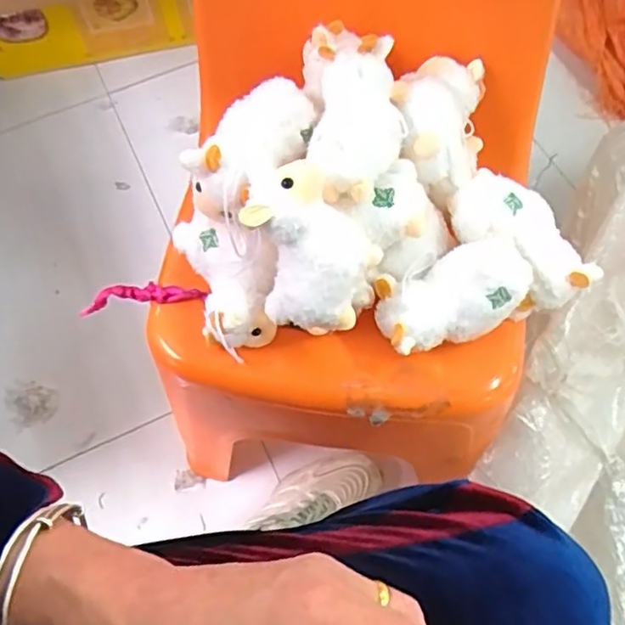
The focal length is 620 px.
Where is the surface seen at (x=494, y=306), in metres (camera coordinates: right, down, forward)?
(0.138, -0.004, 0.468)

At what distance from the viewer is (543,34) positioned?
51.8 centimetres

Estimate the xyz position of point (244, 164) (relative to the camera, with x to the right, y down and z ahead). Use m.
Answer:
(-0.049, -0.107, 0.444)

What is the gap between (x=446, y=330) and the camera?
1.581 feet

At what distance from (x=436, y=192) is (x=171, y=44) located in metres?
0.81

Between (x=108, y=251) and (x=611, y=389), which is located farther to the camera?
(x=108, y=251)

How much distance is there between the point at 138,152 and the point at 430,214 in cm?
66.3

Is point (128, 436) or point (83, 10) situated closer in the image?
point (128, 436)

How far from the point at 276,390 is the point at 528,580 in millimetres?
249

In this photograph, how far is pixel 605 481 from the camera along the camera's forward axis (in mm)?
630

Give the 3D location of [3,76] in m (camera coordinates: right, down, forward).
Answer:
(-0.540, -0.414, 1.080)

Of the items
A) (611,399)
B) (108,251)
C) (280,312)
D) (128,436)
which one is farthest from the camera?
(108,251)

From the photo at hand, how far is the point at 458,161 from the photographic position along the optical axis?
0.50m

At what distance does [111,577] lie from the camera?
0.27 metres

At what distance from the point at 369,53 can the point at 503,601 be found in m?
0.38

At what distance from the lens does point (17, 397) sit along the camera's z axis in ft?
2.72

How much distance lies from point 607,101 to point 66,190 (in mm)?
906

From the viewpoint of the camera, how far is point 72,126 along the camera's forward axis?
3.451 feet

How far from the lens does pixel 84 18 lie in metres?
1.02

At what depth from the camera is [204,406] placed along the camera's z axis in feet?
1.83

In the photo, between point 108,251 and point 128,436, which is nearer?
point 128,436

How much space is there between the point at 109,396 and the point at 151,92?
1.842 feet

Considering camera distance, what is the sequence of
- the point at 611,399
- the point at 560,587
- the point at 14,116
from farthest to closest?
the point at 14,116 > the point at 611,399 > the point at 560,587
